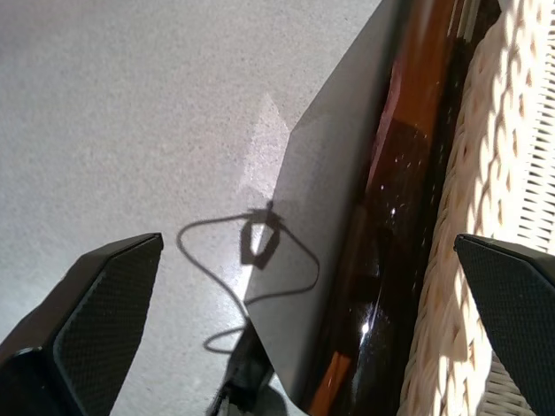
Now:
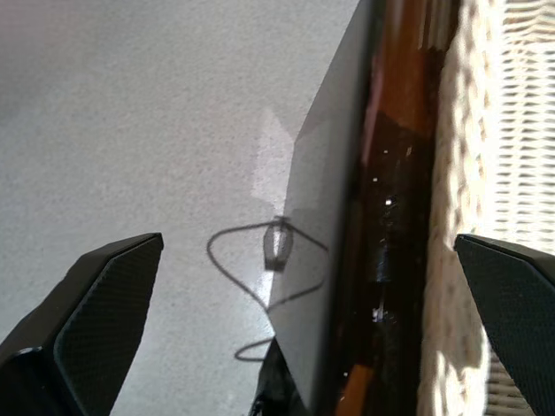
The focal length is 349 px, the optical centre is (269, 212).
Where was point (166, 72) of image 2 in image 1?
[167, 41]
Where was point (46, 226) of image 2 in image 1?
[20, 185]
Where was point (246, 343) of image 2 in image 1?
[218, 330]
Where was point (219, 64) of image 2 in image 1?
[224, 41]
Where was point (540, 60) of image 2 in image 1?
out of view
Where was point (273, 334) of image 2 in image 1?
[245, 322]
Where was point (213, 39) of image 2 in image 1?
[220, 15]
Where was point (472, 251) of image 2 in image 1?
on the gripper
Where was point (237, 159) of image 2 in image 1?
[230, 142]
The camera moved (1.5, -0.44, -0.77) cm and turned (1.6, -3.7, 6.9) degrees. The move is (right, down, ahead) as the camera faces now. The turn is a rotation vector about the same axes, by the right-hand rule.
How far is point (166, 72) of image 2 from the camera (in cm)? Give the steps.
Same point in image 1: (167, 41)
Lens distortion: small
Corrected for the turn = (167, 41) rotated by (-1.6, 3.7, -6.9) degrees = (174, 68)
Disparity in x = 174 - 166 = 8 px, too small to triangulate
Estimated depth ≈ 61.1 cm
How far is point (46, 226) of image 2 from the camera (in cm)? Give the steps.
Same point in image 1: (20, 185)
Lens distortion: small
Corrected for the turn = (20, 185) rotated by (-1.6, 3.7, -6.9) degrees = (52, 223)
Disparity in x = 52 - 46 = 6 px, too small to triangulate
Estimated depth ≈ 59.3 cm
